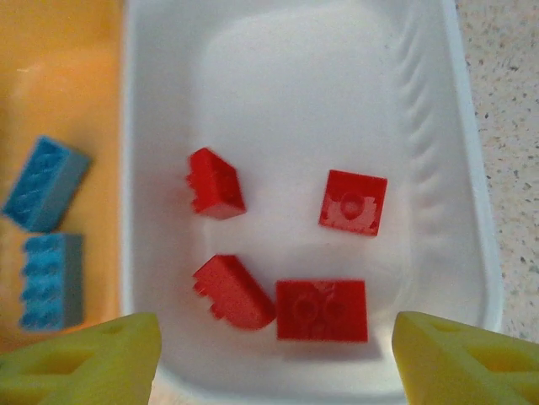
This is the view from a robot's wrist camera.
Input: Along the gripper's forward direction, how far do the fingertips have left to the white tray at <298, 89>?
A. 17 centimeters B. 10 centimeters
Output: A. 17 centimeters
Input: Give me the side offset to the light blue slope brick at <53, 172>, measured from the fingertips.
A. left: 15 centimeters B. right: 15 centimeters
Output: A. left: 15 centimeters
Input: What move in the plane perpendicular to the gripper's axis makes the tool tip face the yellow tray at <59, 44> head-on?
A. right: 17 centimeters; down: 7 centimeters B. right: 17 centimeters; up: 7 centimeters C. left: 17 centimeters; up: 7 centimeters D. left: 17 centimeters; down: 7 centimeters
Output: C. left: 17 centimeters; up: 7 centimeters
Input: Follow the gripper's pointing line: does it get within 2 centimeters of the white tray at <298, 89>?
A. No B. Yes
Output: A. No
Input: Going 6.4 centimeters along the direction the fingers point: short of the light blue slope brick at <53, 172> still?
A. No B. Yes
Output: B. Yes
